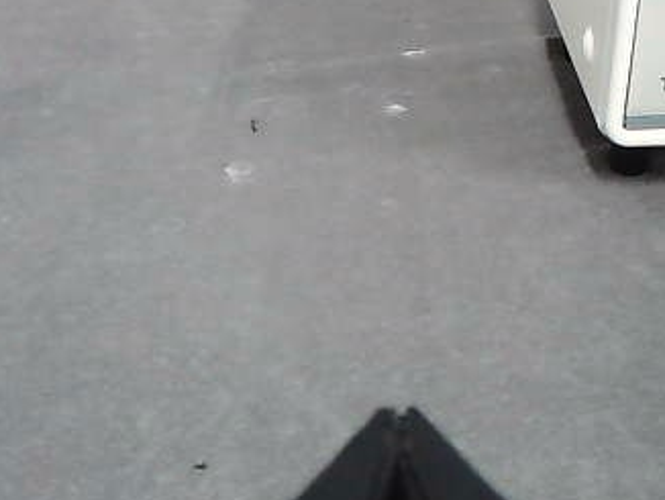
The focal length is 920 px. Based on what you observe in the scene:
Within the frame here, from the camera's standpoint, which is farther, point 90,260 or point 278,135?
point 278,135

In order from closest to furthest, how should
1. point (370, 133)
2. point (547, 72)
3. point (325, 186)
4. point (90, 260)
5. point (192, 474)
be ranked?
1. point (192, 474)
2. point (90, 260)
3. point (325, 186)
4. point (370, 133)
5. point (547, 72)

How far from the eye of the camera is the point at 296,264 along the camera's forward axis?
37.2cm

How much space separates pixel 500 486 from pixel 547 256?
0.125 meters

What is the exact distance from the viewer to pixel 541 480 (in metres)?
0.267

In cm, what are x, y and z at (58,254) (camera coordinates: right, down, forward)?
(-11.2, 0.2, 38.8)

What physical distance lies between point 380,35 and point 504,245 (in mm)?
248

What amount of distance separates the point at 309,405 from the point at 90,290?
11.1cm

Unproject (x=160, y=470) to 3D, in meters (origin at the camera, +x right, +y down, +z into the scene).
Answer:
(-0.052, 0.066, 0.284)

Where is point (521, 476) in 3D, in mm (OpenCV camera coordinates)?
(56, 67, 270)

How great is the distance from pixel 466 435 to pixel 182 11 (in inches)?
17.10

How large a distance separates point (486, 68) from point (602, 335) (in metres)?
0.248

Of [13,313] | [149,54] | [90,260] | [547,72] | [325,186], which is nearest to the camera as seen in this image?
[13,313]

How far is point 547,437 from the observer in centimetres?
28.2

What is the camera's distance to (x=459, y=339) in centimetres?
32.6

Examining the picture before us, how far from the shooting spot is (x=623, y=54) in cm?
37.4

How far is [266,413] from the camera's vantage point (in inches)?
11.86

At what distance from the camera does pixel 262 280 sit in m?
0.365

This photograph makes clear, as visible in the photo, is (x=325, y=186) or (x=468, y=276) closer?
(x=468, y=276)

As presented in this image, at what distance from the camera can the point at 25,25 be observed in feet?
2.044

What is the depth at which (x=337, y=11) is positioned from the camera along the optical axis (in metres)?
0.619

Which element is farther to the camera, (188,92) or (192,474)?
(188,92)

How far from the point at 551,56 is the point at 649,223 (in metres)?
0.188
